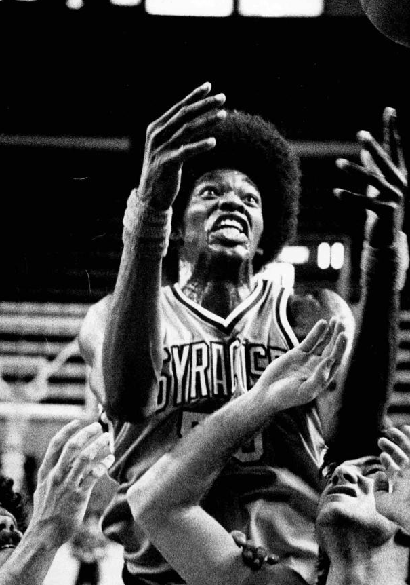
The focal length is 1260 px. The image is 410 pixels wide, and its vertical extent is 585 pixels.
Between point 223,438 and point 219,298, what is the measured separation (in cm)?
41

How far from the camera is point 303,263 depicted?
351cm

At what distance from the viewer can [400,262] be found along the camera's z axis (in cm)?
342

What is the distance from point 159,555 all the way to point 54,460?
393mm

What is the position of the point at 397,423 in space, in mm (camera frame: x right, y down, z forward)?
(518, 353, 3382)

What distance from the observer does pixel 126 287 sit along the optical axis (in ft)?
11.1

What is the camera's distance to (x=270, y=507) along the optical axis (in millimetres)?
3354

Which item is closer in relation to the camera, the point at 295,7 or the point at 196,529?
the point at 196,529

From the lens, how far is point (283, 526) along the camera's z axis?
3326 millimetres

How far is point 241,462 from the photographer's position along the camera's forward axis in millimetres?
3373

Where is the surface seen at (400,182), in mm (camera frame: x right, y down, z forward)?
(529, -296, 3442)

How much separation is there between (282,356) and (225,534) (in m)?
0.51

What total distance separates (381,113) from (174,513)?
4.14 ft

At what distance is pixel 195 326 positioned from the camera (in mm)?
3496

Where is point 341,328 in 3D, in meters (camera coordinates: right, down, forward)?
(0.37, 0.10, 3.41)

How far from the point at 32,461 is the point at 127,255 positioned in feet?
2.09

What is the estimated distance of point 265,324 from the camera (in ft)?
11.5

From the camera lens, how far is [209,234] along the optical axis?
11.5ft

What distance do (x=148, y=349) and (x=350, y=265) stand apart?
589 millimetres
